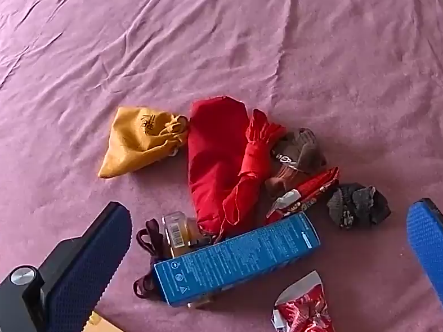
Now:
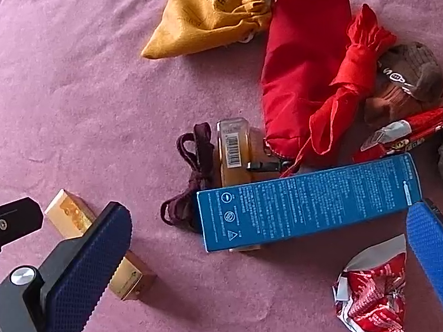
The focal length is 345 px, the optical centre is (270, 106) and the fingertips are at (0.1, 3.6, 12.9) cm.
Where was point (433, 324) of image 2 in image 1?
out of view
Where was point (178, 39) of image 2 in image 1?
[123, 161]
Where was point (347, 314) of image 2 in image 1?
out of view
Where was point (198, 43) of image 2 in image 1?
[138, 161]
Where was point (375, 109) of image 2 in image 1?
[272, 186]
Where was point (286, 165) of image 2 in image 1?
[214, 238]
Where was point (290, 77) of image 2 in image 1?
[209, 175]
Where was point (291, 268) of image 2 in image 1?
[238, 313]
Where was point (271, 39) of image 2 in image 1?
[190, 150]
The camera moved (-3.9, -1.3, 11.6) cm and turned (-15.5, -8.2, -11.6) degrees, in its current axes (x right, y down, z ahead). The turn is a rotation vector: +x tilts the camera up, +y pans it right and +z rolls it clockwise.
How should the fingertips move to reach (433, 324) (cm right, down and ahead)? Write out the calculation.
Match in image 1: out of view, so can't triangulate
Depth ≈ 24.1 cm
Right of the camera ≈ 14.8 cm
Down from the camera ≈ 19.9 cm
Offset = (right, down, depth) - fingertips = (14.8, 19.9, 24.1) - (0.1, 3.6, 12.9) = (14.7, 16.3, 11.2) cm
Between the fingers? no
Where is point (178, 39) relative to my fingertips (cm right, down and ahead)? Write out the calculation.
Match in image 1: (123, 161)
Lens distortion: too large to triangulate
Depth ≈ 33.6 cm
Right of the camera ≈ -9.2 cm
Down from the camera ≈ -6.7 cm
Offset = (right, down, depth) - fingertips = (-9.2, -6.7, 33.6) - (0.1, 3.6, 12.9) = (-9.3, -10.3, 20.7) cm
Between the fingers? no
